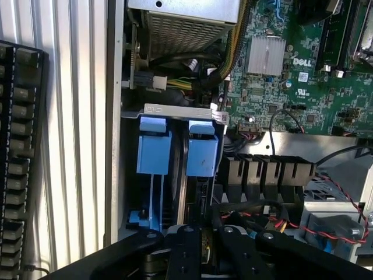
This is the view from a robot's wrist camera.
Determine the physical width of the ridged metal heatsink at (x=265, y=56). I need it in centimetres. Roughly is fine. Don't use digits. five centimetres
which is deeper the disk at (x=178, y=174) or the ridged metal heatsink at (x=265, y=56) the ridged metal heatsink
